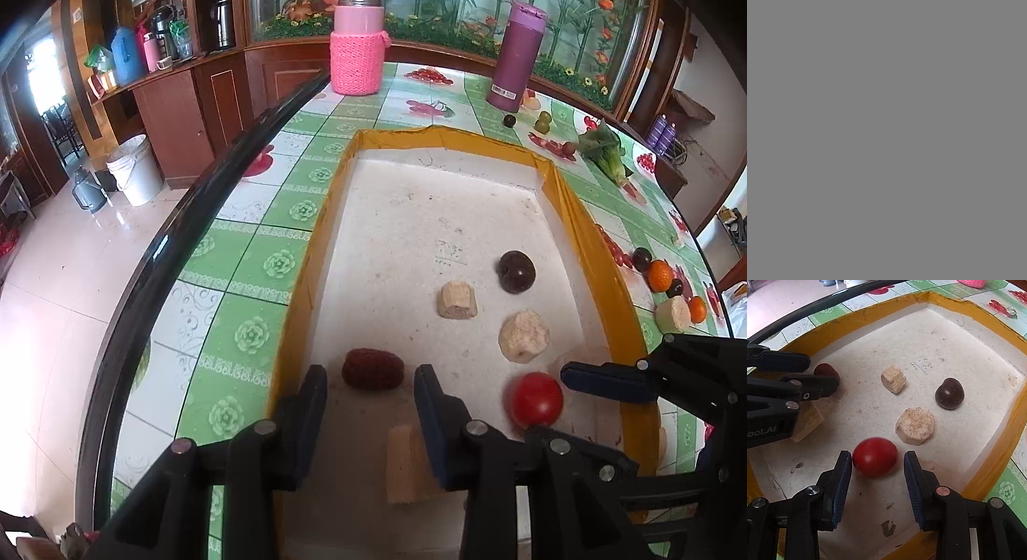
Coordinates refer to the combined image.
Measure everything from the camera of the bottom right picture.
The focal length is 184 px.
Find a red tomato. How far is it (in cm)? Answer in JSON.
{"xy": [874, 457], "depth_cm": 11.2}
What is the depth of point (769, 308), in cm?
170.7
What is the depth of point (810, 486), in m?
0.079
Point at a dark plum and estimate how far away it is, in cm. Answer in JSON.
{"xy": [950, 393], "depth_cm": 14.6}
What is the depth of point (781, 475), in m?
0.130
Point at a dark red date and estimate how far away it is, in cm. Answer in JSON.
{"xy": [825, 370], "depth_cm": 16.1}
